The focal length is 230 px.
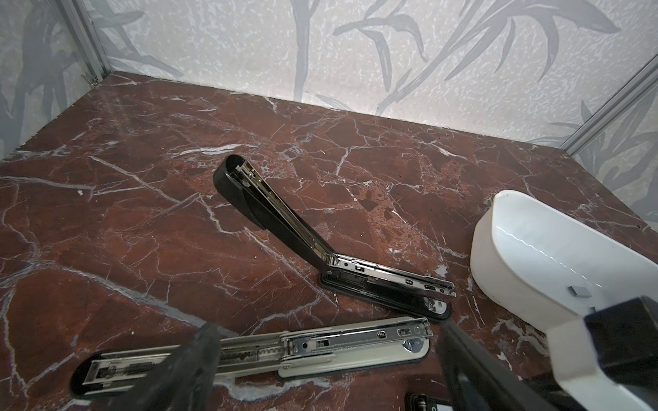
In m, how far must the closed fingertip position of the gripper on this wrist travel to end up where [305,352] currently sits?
0.121

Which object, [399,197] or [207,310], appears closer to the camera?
[207,310]

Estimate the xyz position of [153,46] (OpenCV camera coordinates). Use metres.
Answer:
(-0.340, -0.287, 0.449)

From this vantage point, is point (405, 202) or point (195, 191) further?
point (405, 202)

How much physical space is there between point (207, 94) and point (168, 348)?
427mm

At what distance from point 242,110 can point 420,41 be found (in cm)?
39.2

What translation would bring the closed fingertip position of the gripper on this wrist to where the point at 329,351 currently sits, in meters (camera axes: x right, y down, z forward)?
(0.002, 0.067, 0.104)

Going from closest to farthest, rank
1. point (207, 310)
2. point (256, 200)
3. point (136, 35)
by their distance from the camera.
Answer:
1. point (256, 200)
2. point (207, 310)
3. point (136, 35)

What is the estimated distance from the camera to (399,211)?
35.9 centimetres

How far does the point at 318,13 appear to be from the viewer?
43.6cm

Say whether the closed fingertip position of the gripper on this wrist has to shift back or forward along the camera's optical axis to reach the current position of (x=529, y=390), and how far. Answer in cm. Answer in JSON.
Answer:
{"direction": "back", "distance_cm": 3.4}

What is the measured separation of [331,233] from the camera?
1.011ft

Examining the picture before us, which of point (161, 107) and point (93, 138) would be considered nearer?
point (93, 138)

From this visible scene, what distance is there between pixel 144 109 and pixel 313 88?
0.324m

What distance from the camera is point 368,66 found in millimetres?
509

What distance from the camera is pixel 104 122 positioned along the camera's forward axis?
34.7cm

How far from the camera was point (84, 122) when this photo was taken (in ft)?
1.111

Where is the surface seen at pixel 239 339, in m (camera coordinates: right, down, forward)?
(-0.073, 0.105, 0.191)

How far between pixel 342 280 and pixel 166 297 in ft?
0.570

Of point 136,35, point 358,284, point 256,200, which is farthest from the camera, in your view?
point 136,35

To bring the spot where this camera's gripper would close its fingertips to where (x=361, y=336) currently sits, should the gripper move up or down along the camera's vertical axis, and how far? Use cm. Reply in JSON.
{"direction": "down", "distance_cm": 6.2}

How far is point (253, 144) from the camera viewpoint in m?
0.388

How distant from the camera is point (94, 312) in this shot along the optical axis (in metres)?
0.202

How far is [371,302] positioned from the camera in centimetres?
26.0

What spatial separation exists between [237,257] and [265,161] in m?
0.161

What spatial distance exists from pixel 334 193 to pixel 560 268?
0.360 m

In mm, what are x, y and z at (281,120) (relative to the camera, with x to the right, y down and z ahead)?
(-91, -154, 450)
